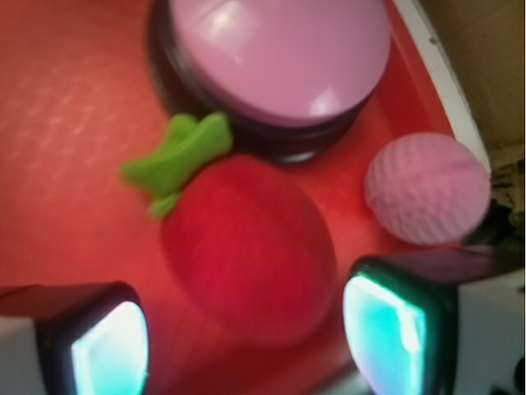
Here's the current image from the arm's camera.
Input: Would the pink textured ball at <427, 189> go between two walls 9 centimeters apart?
[1] Yes [2] No
Output: [1] Yes
Input: Which is farther out, the red tray at <75, 123> or the fuzzy red strawberry toy at <247, 248>?
[1] the fuzzy red strawberry toy [2] the red tray
Output: [2] the red tray
